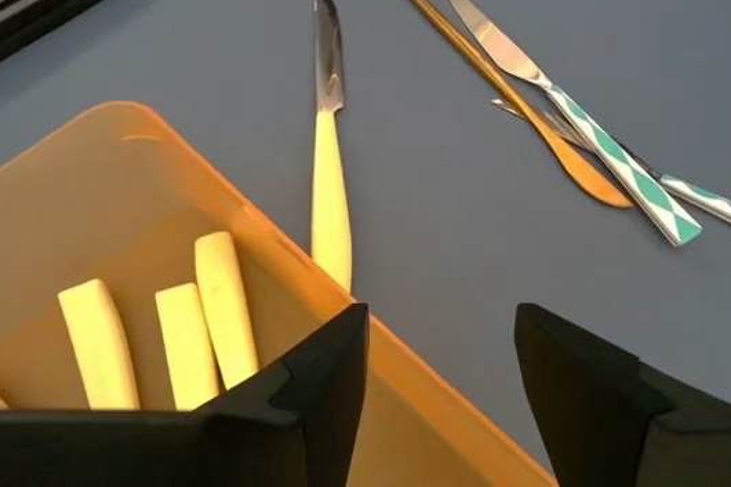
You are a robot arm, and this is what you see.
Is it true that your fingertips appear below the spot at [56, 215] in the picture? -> yes
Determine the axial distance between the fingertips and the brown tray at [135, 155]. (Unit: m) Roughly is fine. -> approx. 0.12 m
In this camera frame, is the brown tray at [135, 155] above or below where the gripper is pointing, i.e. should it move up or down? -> up
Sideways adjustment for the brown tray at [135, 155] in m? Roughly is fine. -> 0.14 m left
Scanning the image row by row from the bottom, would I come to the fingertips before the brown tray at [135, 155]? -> yes
